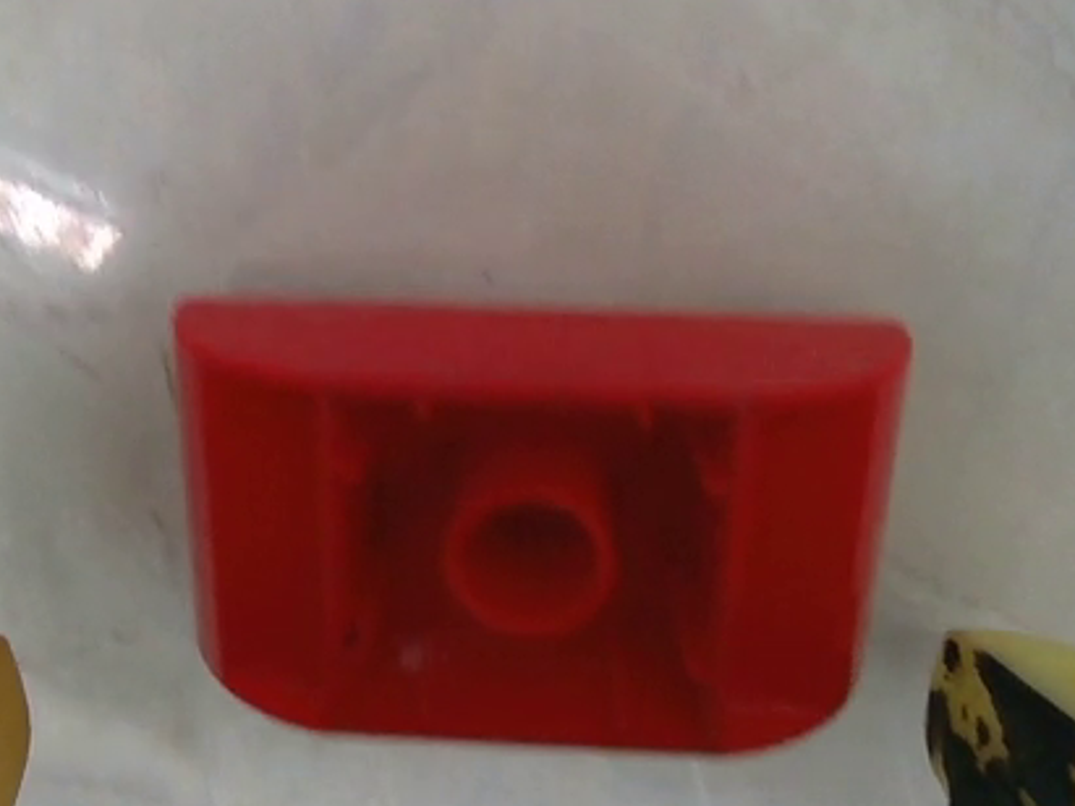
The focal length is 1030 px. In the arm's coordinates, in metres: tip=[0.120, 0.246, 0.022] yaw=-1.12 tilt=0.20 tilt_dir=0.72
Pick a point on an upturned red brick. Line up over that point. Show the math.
Upturned red brick: pixel (534, 516)
Where the gripper would land: (475, 686)
Gap right in the image ≈ 0.006 m
Gap up in the image ≈ 0.019 m
Image right, in the arm's axes = (cos(yaw), sin(yaw)) = (cos(-1.12), sin(-1.12)) = (0.436, -0.900)
Image up, in the arm's axes = (-sin(yaw), cos(yaw)) = (0.900, 0.436)
Move = gap right × image right + gap up × image up = 0.006 × (0.436, -0.900) + 0.019 × (0.900, 0.436) = (0.020, 0.003) m
Target = tip + move = (0.120, 0.246) + (0.020, 0.003) = (0.140, 0.249) m
Distance to move = √(0.020² + 0.003²) = 0.02022 m
Lined up to begin with (within 0.02 m)? 0.02022 ≥ 0.02, so no
